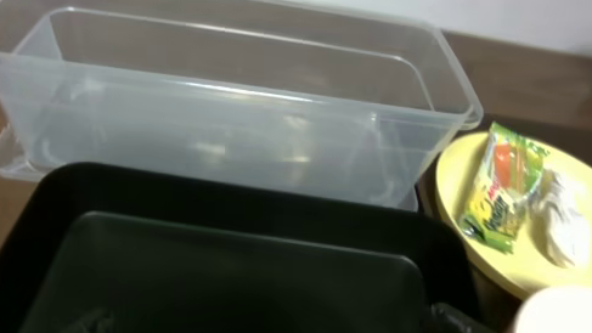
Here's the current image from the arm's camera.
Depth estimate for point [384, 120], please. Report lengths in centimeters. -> 25.6cm, roughly.
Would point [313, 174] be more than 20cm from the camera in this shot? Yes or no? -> Yes
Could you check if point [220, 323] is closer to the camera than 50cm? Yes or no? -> Yes
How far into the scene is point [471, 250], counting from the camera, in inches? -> The camera is 11.8in from point [471, 250].
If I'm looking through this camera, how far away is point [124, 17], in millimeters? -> Depth: 324mm.
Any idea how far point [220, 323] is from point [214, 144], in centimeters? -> My estimate is 11.7cm.
